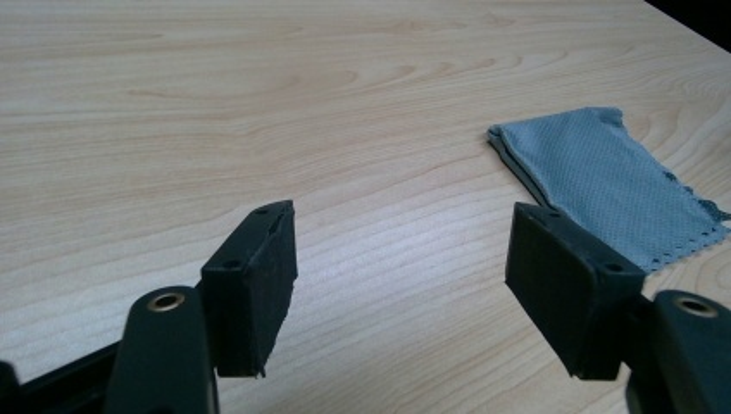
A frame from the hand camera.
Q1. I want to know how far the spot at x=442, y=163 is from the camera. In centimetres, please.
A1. About 22.6 cm

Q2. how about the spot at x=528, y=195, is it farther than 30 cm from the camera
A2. No

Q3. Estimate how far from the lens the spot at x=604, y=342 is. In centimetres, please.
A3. About 6.9 cm

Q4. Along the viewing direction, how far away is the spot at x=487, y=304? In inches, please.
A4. About 6.8 in

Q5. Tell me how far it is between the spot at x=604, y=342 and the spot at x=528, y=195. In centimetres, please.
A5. About 16.9 cm

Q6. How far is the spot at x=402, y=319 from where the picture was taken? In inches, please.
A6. About 6.3 in

